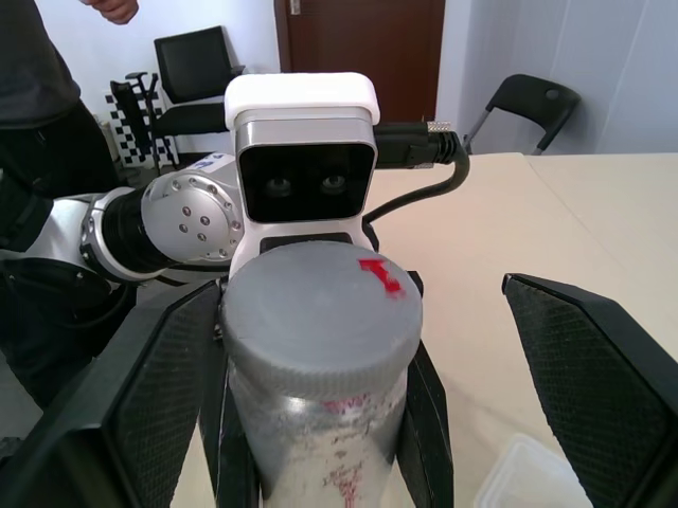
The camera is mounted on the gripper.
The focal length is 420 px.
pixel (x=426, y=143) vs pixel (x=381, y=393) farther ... pixel (x=426, y=143)
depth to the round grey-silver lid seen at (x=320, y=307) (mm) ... 85
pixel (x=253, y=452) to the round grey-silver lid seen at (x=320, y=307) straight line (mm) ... 38
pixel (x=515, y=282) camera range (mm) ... 96
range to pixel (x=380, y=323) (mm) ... 82
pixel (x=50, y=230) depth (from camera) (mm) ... 267
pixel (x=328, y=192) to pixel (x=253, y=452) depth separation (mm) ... 37
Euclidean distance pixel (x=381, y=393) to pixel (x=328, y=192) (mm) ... 66
